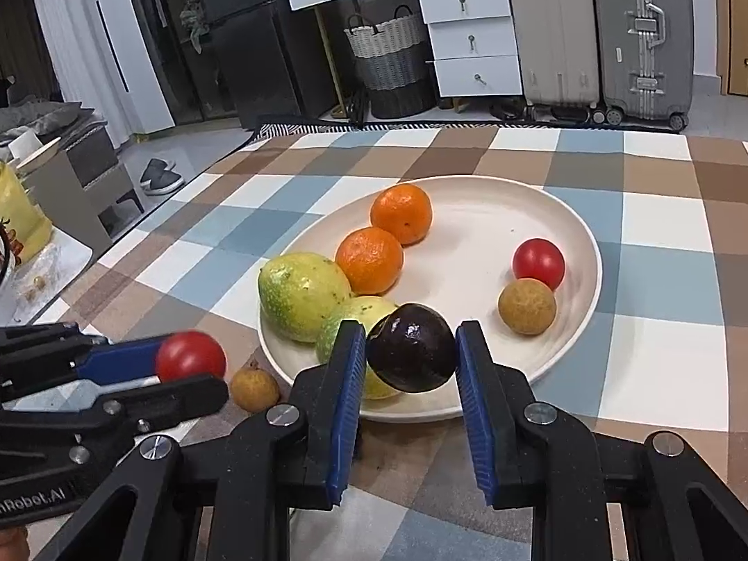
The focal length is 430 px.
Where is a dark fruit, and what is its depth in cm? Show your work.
Location: (409, 346)
Edge pixels: (388, 315), (436, 387)
Size in pixels = sqrt((436 - 388)^2 + (387 - 315)^2) = 87 px
Actual size: about 2.4 cm
Distance from the camera = focal length * actual size / size in pixels = 430 * 2.4 / 87 = 11.9 cm
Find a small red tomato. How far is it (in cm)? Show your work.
Location: (536, 259)
Edge pixels: (515, 253), (565, 270)
Size in pixels = sqrt((565 - 515)^2 + (270 - 253)^2) = 53 px
Actual size: about 2.8 cm
Distance from the camera = focal length * actual size / size in pixels = 430 * 2.8 / 53 = 22.7 cm
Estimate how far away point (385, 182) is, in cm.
38.8
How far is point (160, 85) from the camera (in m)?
2.455
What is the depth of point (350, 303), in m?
0.186
